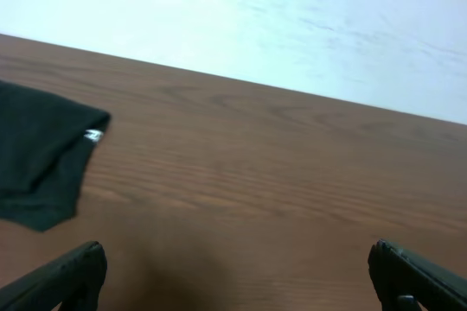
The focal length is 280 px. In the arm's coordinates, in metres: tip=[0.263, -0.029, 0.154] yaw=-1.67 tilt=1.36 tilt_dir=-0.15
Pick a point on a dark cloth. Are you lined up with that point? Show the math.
Dark cloth: pixel (32, 132)
Spot straight below the gripper: below the image
Error right in the image ≈ -0.193 m
Error up in the image ≈ 0.193 m
Image right, in the arm's axes = (cos(yaw), sin(yaw)) = (cos(-1.67), sin(-1.67)) = (-0.099, -0.995)
Image up, in the arm's axes = (-sin(yaw), cos(yaw)) = (0.995, -0.099)
Move = error right × image right + error up × image up = -0.193 × (-0.099, -0.995) + 0.193 × (0.995, -0.099) = (0.211, 0.173) m
New position = tip + move = (0.263, -0.029) + (0.211, 0.173) = (0.474, 0.144) m
Length of the move = √(0.211² + 0.173²) = 0.273 m
Lined up (within 0.02 m)? 0.273 ≥ 0.02, so no
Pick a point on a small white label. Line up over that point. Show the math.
Small white label: pixel (93, 134)
Spot straight below the gripper: below the image
Error right in the image ≈ -0.145 m
Error up in the image ≈ 0.230 m
Image right, in the arm's axes = (cos(yaw), sin(yaw)) = (cos(-1.67), sin(-1.67)) = (-0.099, -0.995)
Image up, in the arm's axes = (-sin(yaw), cos(yaw)) = (0.995, -0.099)
Move = error right × image right + error up × image up = -0.145 × (-0.099, -0.995) + 0.230 × (0.995, -0.099) = (0.243, 0.122) m
New position = tip + move = (0.263, -0.029) + (0.243, 0.122) = (0.506, 0.093) m
Length of the move = √(0.243² + 0.122²) = 0.272 m
Lined up to begin with (within 0.02 m)? 0.272 ≥ 0.02, so no
